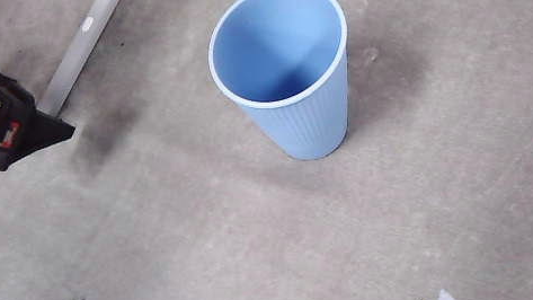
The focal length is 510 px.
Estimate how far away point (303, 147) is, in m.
0.353
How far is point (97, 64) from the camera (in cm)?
46.9
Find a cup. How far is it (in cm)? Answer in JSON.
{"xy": [276, 55], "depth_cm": 35.8}
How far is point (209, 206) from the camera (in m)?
0.395
